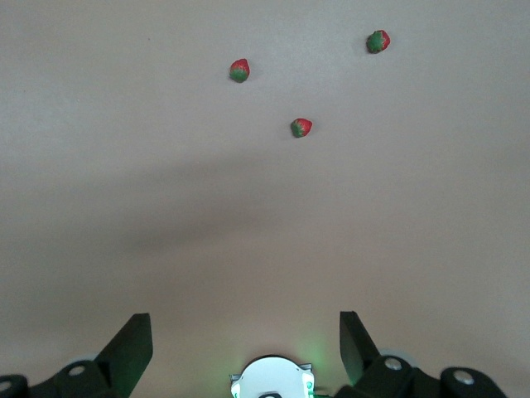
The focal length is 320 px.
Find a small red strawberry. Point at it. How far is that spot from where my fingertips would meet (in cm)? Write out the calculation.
Where the fingertips would meet: at (246, 317), depth ≈ 16.4 cm
Small red strawberry: at (240, 70), depth ≈ 51.9 cm
Ahead = object depth − fingertip depth = 51.9 − 16.4 = 35.5 cm
Right of the fingertips ≈ -3.2 cm
Down from the fingertips ≈ -27.0 cm
Distance = √(ahead² + right² + down²) = √(35.5² + (-3.2)² + (-27.0)²) = 44.7 cm
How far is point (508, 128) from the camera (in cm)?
57.4
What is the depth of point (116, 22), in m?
0.514
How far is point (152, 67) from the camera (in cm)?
53.5
